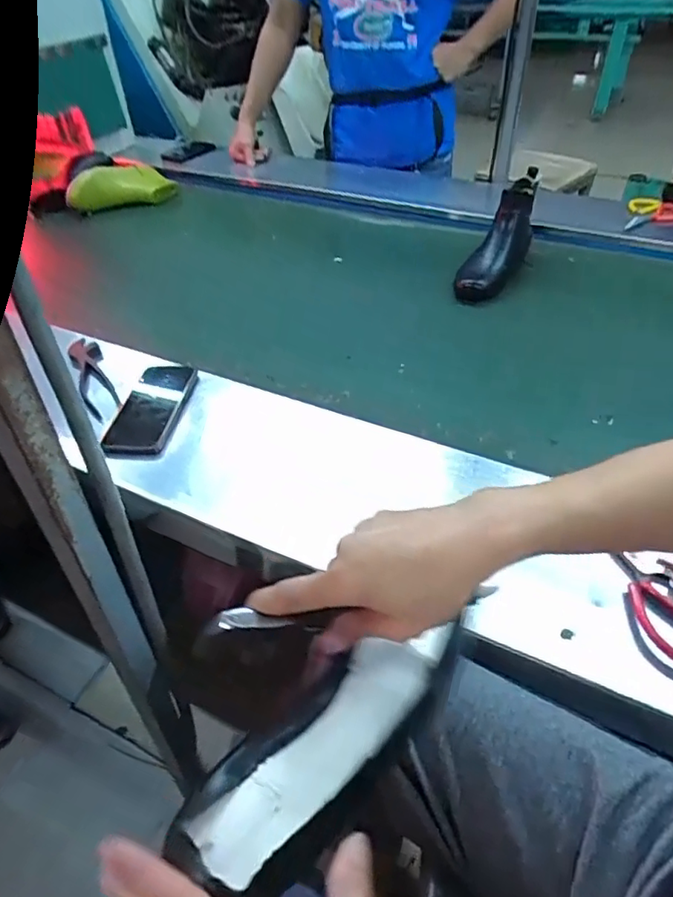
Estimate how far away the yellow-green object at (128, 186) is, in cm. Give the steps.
Edge pixels: (65, 198), (177, 184)
Real span parallel to the image plane ≈ 27.9 cm
Apparent span = √((177 - 65)² + (198 - 184)²) = 113 px
Focal length ≈ 570 px
Distance = focal length · real span / apparent span = 570 · 27.9 / 113 = 140.7 cm
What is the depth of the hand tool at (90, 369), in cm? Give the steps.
Edge pixels: (73, 341), (103, 422)
Real span parallel to the image plane ≈ 12.4 cm
Apparent span = √((103 - 73)² + (422 - 341)²) = 86 px
Distance = focal length · real span / apparent span = 570 · 12.4 / 86 = 82.2 cm
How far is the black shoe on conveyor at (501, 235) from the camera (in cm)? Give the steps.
Edge pixels: (537, 168), (461, 303)
Real span parallel to the image plane ≈ 29.4 cm
Apparent span = √((537 - 461)² + (303 - 168)²) = 155 px
Distance = focal length · real span / apparent span = 570 · 29.4 / 155 = 108.1 cm
